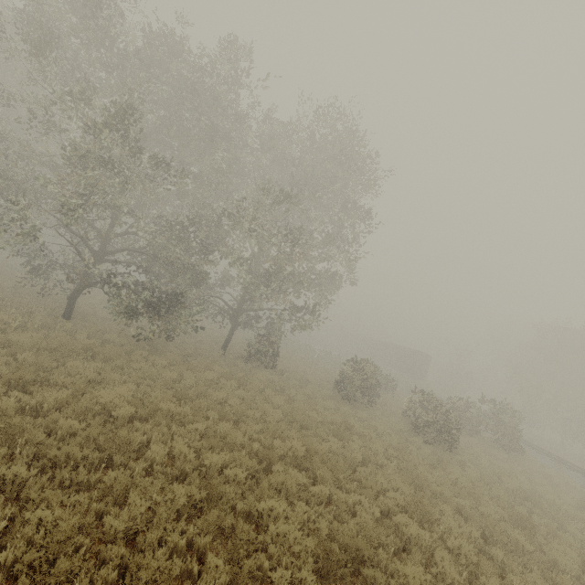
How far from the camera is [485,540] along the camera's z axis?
8.69 meters

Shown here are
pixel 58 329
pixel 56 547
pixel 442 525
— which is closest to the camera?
pixel 56 547

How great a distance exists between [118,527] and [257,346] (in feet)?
50.7

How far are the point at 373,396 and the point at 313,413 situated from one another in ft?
35.8

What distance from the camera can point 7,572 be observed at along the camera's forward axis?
381cm

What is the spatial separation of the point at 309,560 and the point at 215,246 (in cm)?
1465

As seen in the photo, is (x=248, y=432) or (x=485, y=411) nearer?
(x=248, y=432)

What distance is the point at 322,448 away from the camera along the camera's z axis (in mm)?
9938

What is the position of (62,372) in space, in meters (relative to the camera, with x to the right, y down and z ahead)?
(-7.19, 2.50, 9.15)

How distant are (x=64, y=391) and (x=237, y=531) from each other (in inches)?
229

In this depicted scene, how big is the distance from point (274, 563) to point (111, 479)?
3.41 metres

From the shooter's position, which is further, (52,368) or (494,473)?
(494,473)

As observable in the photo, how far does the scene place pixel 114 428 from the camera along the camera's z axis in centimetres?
771

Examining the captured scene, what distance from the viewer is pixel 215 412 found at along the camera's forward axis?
33.1 feet

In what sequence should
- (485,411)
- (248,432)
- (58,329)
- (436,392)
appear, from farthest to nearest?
1. (436,392)
2. (485,411)
3. (58,329)
4. (248,432)

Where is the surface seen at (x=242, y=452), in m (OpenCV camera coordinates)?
(-1.40, 4.49, 8.24)

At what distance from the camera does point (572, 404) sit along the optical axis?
3023 centimetres

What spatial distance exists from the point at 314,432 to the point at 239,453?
4.38m

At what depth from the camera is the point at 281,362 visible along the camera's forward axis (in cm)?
2434

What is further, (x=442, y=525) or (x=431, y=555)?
(x=442, y=525)

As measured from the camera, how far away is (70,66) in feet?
43.3

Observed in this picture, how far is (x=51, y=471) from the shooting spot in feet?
17.5

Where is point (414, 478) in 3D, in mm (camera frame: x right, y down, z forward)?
(4250, 6479, 10188)
